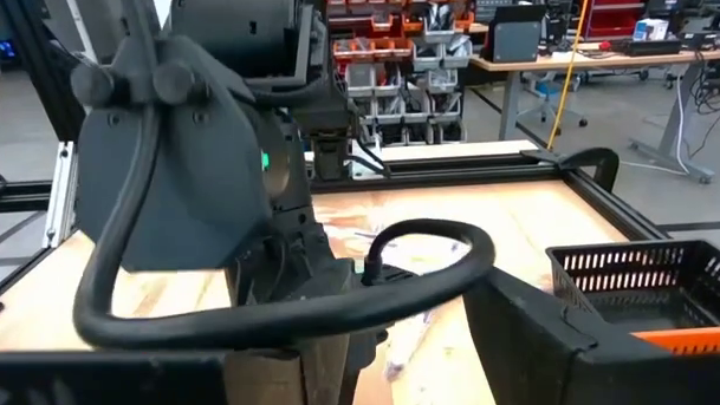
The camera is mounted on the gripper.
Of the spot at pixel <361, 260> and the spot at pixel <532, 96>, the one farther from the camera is the spot at pixel <532, 96>.
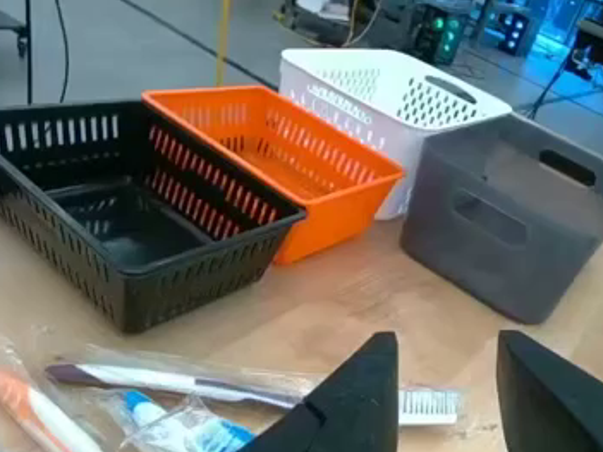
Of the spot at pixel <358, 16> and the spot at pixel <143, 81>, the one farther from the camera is the spot at pixel <358, 16>.
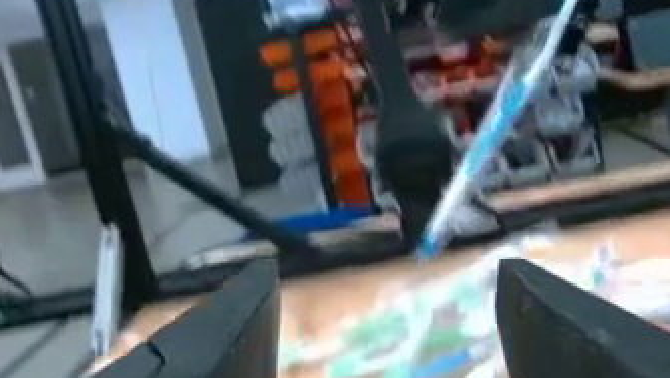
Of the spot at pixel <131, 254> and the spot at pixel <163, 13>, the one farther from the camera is the spot at pixel <163, 13>.
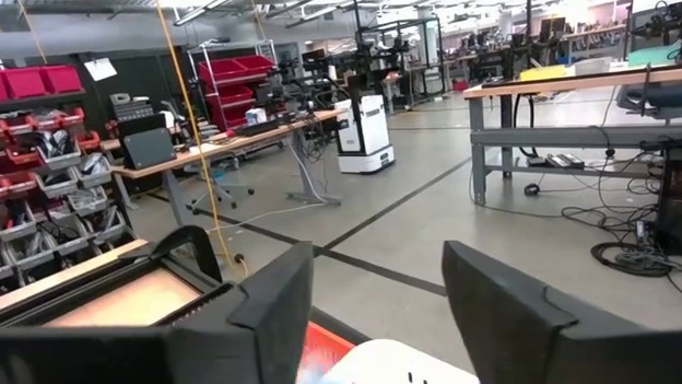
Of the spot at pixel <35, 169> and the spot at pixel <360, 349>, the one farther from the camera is the spot at pixel <35, 169>.
